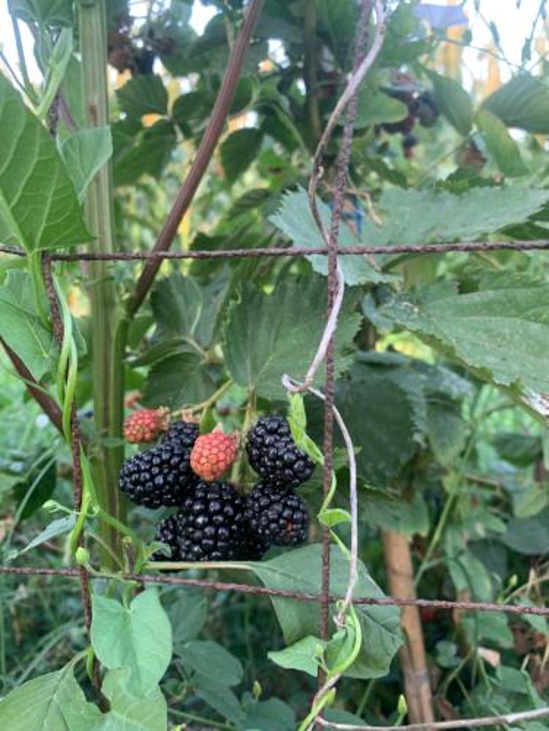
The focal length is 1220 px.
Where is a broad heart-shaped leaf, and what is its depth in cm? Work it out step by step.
Location: (308, 613)
Edge pixels: (271, 559), (394, 652)
Span in the image = sqrt((394 - 271)**2 + (652 - 559)**2) = 154 px
Actual span ~ 4.6 cm
Depth = focal length * actual span / span in the image = 1220 * 4.6 / 154 = 36.4 cm
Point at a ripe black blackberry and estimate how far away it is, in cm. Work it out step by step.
Location: (211, 524)
Edge pixels: (201, 560), (223, 483)
Span in the image = sqrt((223 - 201)**2 + (560 - 483)**2) = 80 px
Actual span ~ 2.4 cm
Depth = focal length * actual span / span in the image = 1220 * 2.4 / 80 = 36.6 cm
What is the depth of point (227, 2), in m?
0.468
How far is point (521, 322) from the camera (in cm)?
38.9
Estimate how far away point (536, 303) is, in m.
0.387
